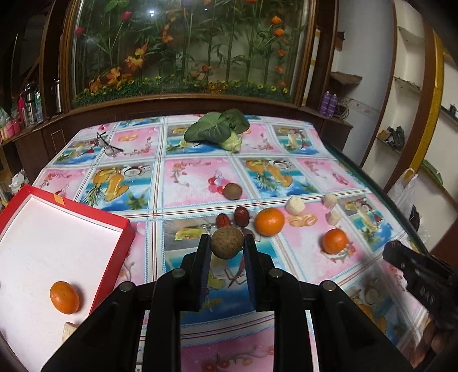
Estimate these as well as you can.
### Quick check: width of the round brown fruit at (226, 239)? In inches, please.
About 0.9 inches across.

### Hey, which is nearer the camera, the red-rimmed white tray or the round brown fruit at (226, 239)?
Pretty sure it's the round brown fruit.

